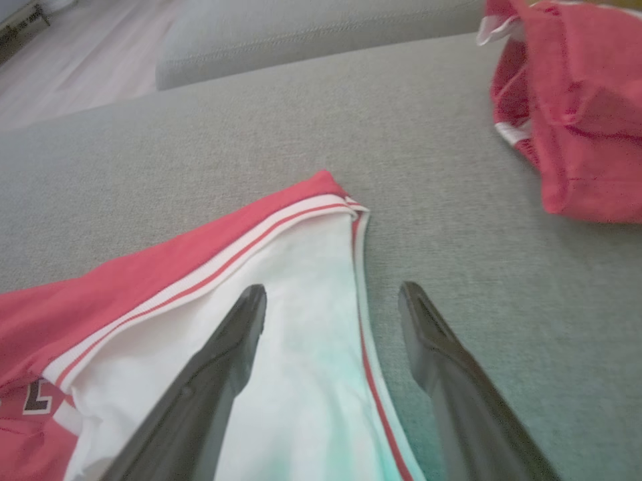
- How far from the camera would you say point [504, 354] is (millimeters)? Don't use digits.
- One hundred thirty-seven millimetres
- Could you estimate how far point [259, 119] is from the camera (millimeters)? Don't use digits.
- Two hundred seventy-three millimetres
- farther from camera: point [392, 122] or point [505, 227]?
- Point [392, 122]
- Between point [259, 119] and point [108, 357], what's the distance (millimeters)? Don't use digits.
- Two hundred three millimetres
- how far is point [265, 45] from point [392, 122] in real life
(in millimeters) Don't use digits.
- Three hundred seventy-four millimetres
- Find the distance between point [35, 87] and the camera. (in millimeters) Don't use digits.
- One thousand six hundred fifty-one millimetres
